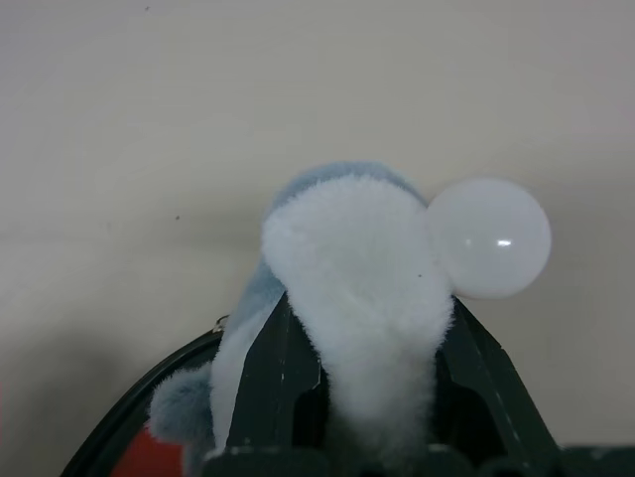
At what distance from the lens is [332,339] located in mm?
64

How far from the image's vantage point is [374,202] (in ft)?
0.24

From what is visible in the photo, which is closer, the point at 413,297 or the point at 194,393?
the point at 413,297

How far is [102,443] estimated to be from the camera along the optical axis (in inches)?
5.36

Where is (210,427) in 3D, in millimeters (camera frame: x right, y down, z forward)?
(-23, 43, 88)

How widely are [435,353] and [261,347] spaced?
0.03m

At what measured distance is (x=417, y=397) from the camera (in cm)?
6.4

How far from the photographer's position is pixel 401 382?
6.3cm

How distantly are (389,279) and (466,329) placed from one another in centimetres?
1.6

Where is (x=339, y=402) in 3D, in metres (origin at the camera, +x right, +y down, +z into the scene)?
(0.004, 0.027, 0.063)

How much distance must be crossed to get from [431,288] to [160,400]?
2.72 inches

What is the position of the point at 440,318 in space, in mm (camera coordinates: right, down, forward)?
(22, 14, 67)

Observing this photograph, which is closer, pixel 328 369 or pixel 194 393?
pixel 328 369

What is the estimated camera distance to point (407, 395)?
0.208ft

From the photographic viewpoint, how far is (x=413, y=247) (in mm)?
70

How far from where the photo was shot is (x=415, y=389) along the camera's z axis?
0.06m

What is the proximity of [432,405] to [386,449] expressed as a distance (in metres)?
0.01

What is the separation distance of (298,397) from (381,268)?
0.03m

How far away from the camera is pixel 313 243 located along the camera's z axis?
0.229 ft
